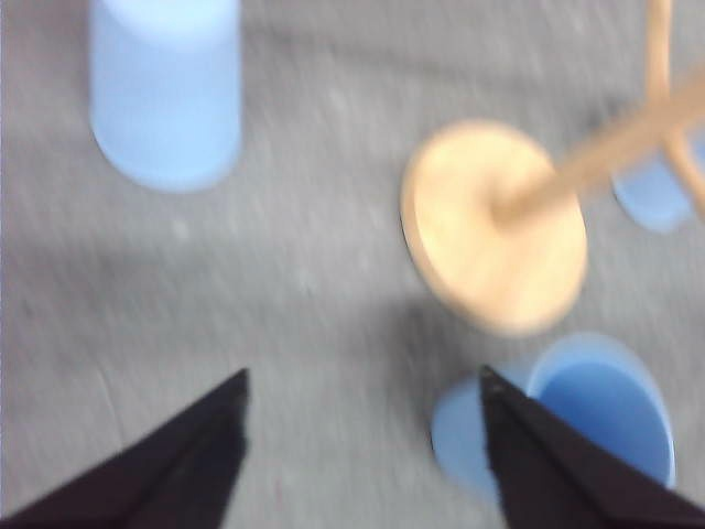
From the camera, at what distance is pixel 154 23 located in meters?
0.205

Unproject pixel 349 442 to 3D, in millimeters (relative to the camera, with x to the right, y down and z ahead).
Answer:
(-10, 105, 294)

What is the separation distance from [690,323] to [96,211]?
1.473 feet

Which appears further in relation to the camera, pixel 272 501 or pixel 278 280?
pixel 278 280

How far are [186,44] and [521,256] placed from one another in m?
0.254

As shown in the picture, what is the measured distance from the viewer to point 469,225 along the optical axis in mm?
353

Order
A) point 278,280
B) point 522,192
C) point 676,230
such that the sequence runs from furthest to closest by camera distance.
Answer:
point 676,230 > point 522,192 > point 278,280

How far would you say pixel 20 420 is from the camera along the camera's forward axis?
0.794 feet

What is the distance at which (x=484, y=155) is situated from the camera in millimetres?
377

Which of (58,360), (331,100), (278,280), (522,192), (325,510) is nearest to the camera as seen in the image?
(58,360)

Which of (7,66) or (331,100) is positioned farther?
(331,100)

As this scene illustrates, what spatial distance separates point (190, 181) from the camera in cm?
30.3

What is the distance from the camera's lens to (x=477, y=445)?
0.821ft

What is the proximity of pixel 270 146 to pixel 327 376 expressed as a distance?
0.508ft

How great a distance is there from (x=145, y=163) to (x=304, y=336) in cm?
13.4

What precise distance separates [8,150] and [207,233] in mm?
113

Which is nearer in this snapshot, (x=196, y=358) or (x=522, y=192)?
(x=196, y=358)

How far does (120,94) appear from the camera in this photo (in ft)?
0.792

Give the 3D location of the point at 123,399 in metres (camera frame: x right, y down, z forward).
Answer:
(-0.125, 0.070, 0.260)

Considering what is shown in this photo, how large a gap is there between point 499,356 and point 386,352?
0.276ft

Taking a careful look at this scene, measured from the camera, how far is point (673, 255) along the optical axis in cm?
43.6

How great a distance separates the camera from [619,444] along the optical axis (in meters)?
0.257

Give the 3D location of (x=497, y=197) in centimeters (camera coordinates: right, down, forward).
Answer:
(9.6, -4.9, 36.9)
